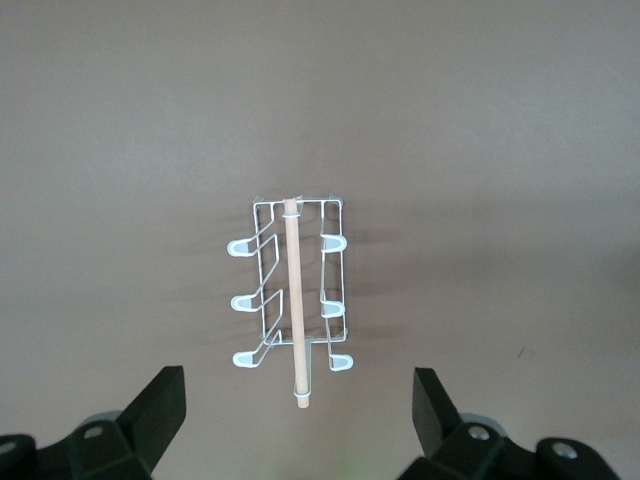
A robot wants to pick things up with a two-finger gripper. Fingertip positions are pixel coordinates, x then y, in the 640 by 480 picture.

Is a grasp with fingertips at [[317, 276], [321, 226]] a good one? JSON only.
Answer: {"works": false, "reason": "blocked"}

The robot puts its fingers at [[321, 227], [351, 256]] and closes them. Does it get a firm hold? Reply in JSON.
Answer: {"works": false, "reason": "blocked"}

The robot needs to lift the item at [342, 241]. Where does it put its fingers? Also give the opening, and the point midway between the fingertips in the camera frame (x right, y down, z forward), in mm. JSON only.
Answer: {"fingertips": [[331, 257], [336, 227]], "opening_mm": 40, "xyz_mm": [14, -2, 500]}

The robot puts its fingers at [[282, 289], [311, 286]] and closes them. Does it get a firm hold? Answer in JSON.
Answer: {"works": true}

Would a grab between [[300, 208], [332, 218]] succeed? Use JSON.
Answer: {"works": false, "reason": "finger_hits_object"}

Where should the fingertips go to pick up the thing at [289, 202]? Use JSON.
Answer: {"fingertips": [[283, 302], [312, 301]]}

